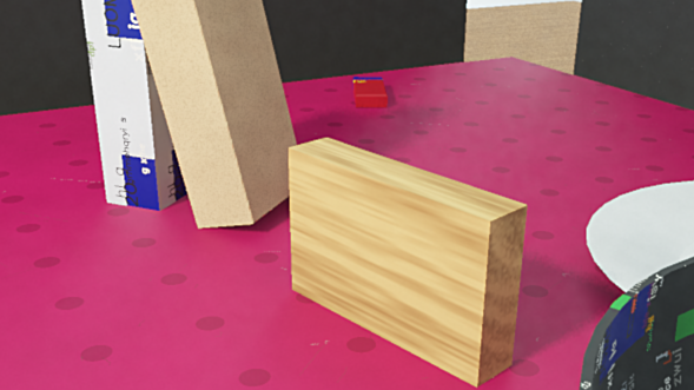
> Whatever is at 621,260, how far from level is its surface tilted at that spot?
14 deg
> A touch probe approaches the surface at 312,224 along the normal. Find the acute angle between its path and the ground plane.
0 deg
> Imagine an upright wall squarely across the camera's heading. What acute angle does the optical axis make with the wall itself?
69 deg
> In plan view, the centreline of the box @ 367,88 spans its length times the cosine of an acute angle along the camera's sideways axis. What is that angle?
89 deg
